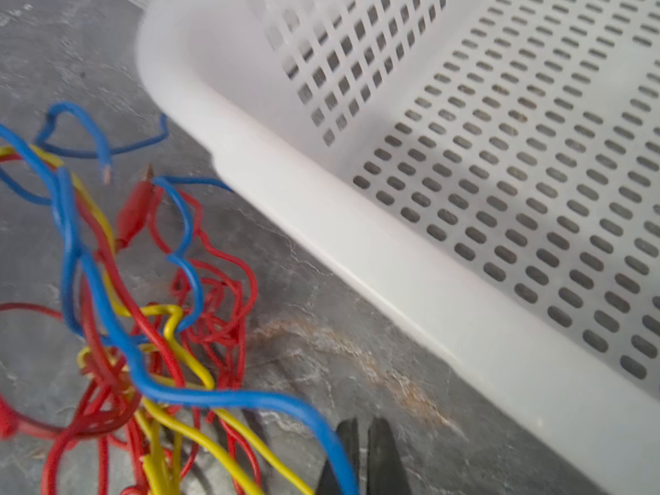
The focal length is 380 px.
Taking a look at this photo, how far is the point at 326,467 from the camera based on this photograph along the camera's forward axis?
7.9 cm

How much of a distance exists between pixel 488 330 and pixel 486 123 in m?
0.153

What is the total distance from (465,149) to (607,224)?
2.88 inches

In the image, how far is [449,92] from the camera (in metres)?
0.204

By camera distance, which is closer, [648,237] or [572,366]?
[572,366]

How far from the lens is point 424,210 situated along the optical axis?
0.610 feet

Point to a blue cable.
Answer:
(222, 398)

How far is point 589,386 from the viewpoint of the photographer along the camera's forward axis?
0.065m

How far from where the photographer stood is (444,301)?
75mm

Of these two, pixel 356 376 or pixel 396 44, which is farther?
pixel 396 44

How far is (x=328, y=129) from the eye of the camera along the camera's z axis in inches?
7.46

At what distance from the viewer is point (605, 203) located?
6.62 inches

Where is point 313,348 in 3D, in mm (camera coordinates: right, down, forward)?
(-7, 44, 184)

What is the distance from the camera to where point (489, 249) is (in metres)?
0.174

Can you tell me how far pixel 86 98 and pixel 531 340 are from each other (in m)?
0.311

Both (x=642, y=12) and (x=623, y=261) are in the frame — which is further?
(x=642, y=12)

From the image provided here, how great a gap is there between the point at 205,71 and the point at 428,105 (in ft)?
0.429

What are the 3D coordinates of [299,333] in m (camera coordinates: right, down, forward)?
(-0.014, 0.038, 0.188)

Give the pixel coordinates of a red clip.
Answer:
(134, 211)
